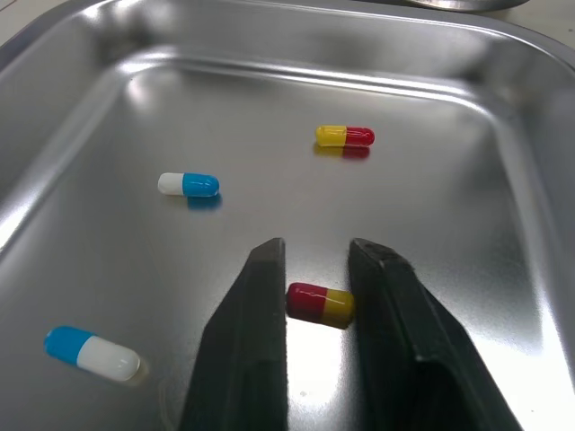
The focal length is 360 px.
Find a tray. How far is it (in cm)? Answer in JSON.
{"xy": [124, 92], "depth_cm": 15.1}
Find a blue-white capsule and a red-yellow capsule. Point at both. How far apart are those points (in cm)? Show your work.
Blue-white capsule: pixel (184, 184), depth ≈ 11.4 cm
Red-yellow capsule: pixel (310, 303), depth ≈ 9.3 cm
Offset in the image plane ≈ 5.1 cm
Depth offset = 11.4 - 9.3 = 2.1 cm
Straight-line distance = sqrt(offset in the image plane^2 + depth offset^2) = sqrt(5.1^2 + 2.1^2) = 5.5 cm
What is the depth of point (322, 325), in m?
0.094
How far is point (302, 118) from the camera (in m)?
0.141
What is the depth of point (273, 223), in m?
0.113
